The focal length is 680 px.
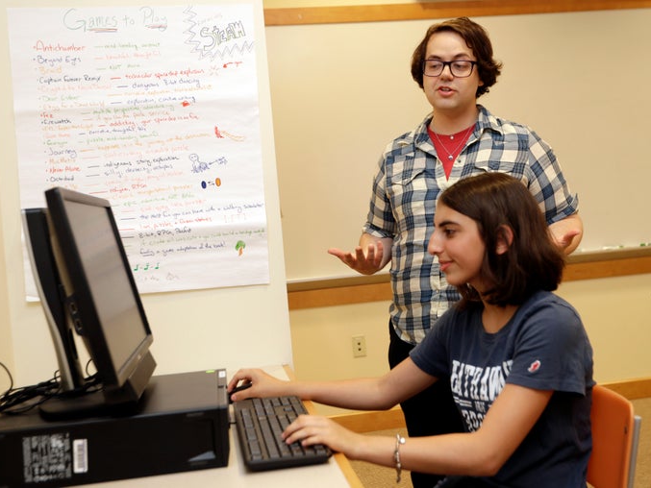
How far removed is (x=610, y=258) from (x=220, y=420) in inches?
118

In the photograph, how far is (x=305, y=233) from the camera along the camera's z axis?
11.2 feet

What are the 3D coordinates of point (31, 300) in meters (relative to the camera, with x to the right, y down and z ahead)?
(-0.85, 0.16, 1.96)

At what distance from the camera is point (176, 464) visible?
1.21 m

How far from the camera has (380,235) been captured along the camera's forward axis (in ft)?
7.21

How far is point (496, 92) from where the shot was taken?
3562mm

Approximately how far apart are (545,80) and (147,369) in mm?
2862

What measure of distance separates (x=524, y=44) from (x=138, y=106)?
2.31 metres

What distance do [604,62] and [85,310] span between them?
3.37 m

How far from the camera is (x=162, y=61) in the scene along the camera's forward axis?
2.03m

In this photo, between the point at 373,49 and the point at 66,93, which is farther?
the point at 373,49

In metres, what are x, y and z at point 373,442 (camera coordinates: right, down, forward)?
(0.09, 0.36, 1.23)

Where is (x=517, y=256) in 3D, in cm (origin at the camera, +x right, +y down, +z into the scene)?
(37, 2, 130)

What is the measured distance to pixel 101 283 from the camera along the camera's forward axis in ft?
3.99

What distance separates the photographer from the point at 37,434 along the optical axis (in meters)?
1.16

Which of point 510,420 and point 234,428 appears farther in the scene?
point 234,428

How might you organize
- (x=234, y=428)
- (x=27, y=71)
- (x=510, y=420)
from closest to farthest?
(x=510, y=420) < (x=234, y=428) < (x=27, y=71)

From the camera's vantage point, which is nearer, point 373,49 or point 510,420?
point 510,420

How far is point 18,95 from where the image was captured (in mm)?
1953

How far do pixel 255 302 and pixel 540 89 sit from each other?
225 cm

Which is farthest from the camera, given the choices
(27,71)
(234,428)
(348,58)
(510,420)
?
(348,58)

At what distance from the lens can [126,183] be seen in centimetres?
201

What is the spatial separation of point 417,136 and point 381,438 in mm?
1057
